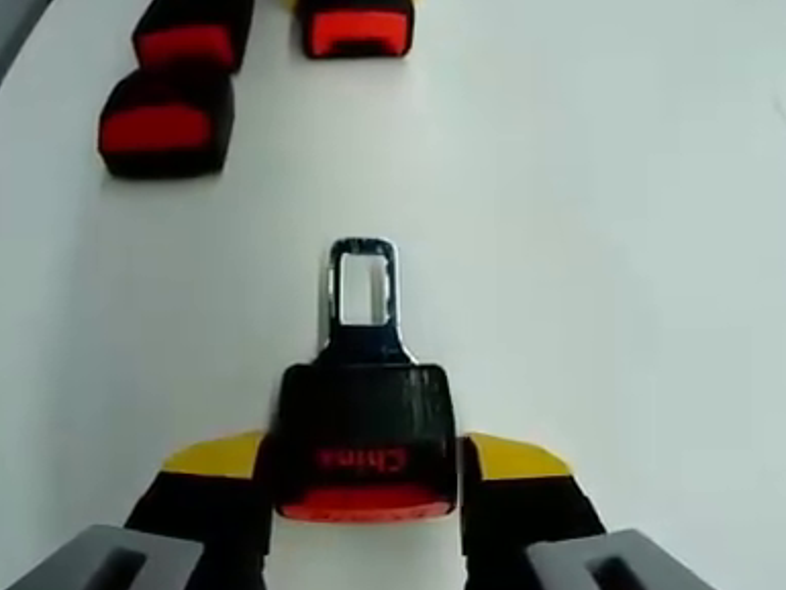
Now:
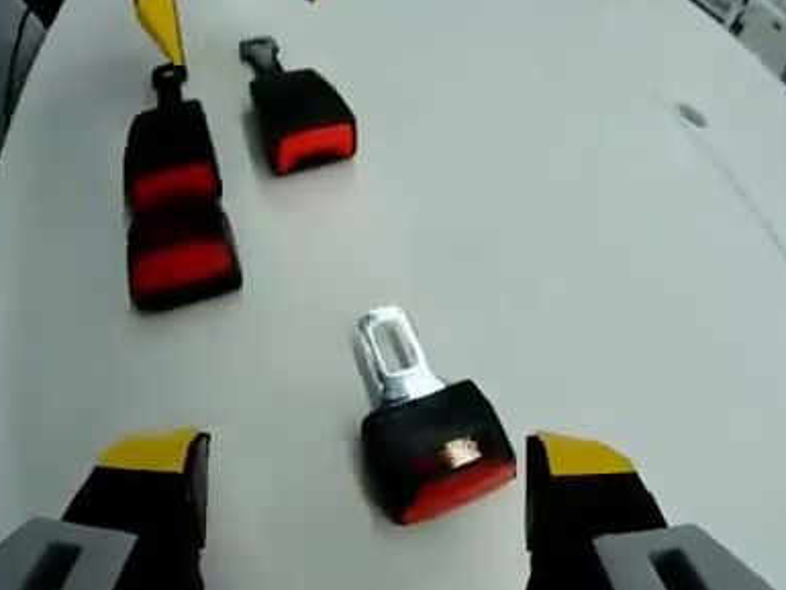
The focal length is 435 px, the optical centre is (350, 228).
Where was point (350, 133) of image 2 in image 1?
[404, 28]
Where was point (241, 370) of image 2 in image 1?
[189, 264]
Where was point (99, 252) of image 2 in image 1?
[99, 106]
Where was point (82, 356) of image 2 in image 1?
[45, 209]
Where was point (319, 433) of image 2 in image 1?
[245, 365]
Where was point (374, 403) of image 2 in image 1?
[316, 352]
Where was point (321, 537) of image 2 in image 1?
hidden
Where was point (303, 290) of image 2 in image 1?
[290, 191]
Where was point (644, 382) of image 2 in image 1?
[665, 440]
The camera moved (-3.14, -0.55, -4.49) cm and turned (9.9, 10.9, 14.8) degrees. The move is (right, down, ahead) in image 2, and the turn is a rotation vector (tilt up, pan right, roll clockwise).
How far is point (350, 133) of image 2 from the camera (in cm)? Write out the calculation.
Same point in image 1: (404, 28)
Lens distortion: too large to triangulate
Depth ~ 23.9 cm
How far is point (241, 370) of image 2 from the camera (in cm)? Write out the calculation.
Same point in image 1: (189, 264)
Lens distortion: too large to triangulate
Depth ~ 18.1 cm
